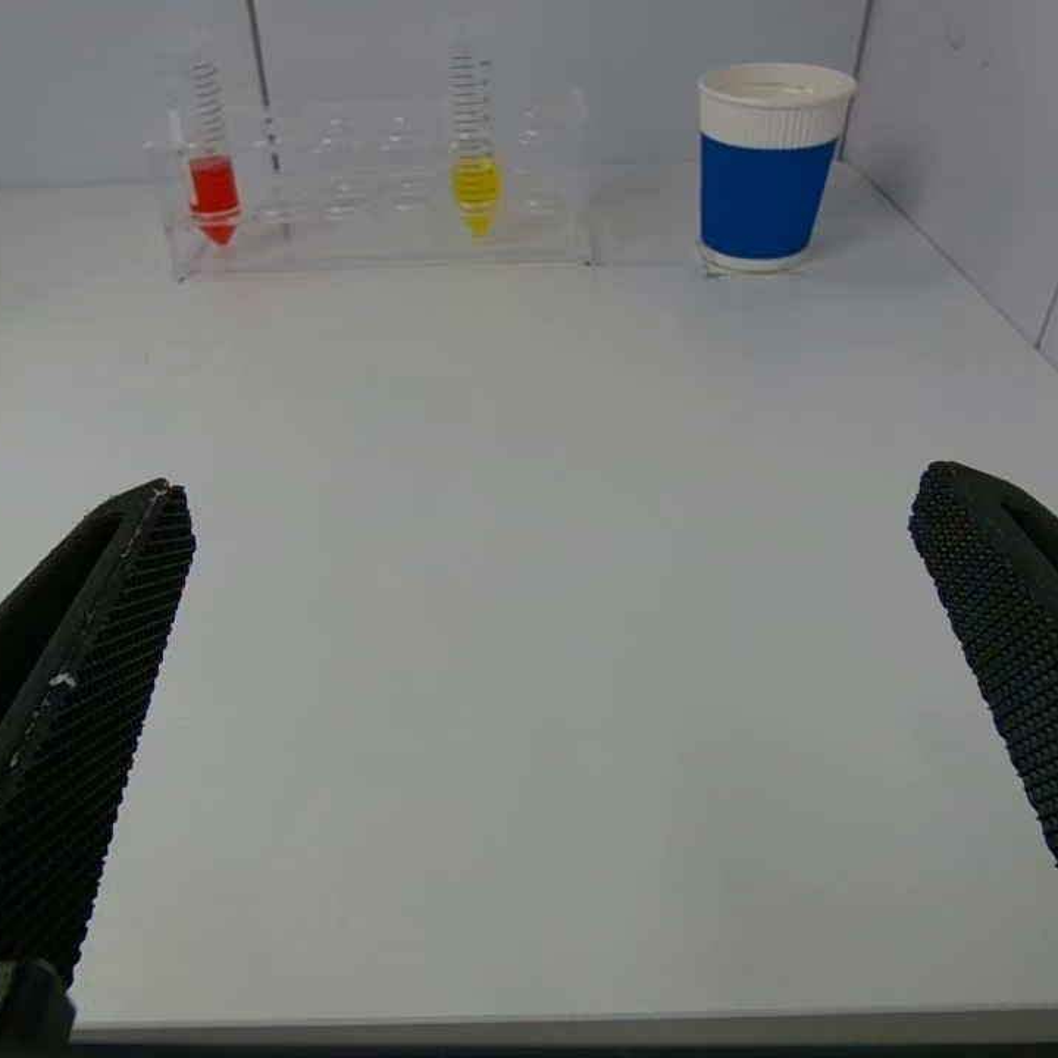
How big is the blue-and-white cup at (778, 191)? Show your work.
True span: about 11.1 cm
Endpoints: (778, 63), (778, 269)
Span in the image = 269 - 63 = 206 px
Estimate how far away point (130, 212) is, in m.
0.634
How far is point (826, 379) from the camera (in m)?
0.426
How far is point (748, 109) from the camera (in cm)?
45.9
